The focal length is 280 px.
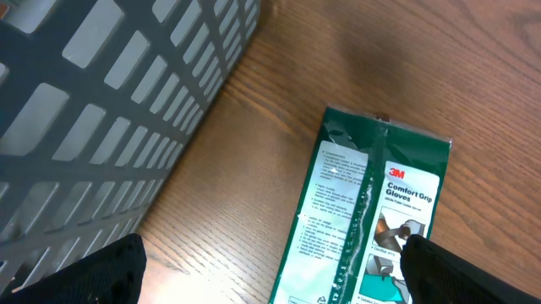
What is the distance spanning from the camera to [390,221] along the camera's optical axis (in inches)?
10.61

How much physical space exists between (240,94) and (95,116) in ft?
0.664

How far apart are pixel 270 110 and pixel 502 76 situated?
26.6 cm

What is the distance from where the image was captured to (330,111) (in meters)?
0.303

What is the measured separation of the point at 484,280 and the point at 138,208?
0.758ft

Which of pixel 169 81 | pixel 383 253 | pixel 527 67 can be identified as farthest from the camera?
pixel 527 67

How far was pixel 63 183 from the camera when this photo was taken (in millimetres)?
120

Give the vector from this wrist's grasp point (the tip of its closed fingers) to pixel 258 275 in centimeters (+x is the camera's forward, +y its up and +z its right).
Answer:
(18.7, -9.3, -1.4)

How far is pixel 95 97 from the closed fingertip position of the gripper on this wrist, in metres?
0.092

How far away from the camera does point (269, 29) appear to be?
1.049 ft

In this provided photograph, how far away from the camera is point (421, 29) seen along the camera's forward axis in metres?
0.317

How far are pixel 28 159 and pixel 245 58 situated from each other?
25.1 centimetres

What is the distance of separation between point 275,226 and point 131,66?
0.214m

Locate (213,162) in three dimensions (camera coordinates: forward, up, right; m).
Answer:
(0.299, -0.011, -0.064)

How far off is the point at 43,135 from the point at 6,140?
0.48 inches

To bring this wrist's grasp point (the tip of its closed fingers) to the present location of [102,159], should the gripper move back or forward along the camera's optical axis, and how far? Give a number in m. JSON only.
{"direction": "forward", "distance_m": 0.043}

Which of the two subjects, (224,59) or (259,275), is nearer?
(224,59)

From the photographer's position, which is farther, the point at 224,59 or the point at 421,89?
the point at 421,89

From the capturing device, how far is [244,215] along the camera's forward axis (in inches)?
11.44

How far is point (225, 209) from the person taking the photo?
0.292 m

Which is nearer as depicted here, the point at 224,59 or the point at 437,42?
the point at 224,59

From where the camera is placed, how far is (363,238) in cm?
26.8

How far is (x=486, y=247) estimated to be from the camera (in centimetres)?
28.2

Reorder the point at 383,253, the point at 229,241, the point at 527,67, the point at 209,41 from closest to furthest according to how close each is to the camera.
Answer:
the point at 209,41
the point at 383,253
the point at 229,241
the point at 527,67

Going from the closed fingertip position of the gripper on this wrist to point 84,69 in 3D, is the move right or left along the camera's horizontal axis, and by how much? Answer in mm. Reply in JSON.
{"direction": "left", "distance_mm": 67}

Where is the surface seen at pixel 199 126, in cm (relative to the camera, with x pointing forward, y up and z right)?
(30.5, 2.9, -8.2)

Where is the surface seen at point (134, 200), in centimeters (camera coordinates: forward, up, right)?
(20.9, -3.7, -10.5)
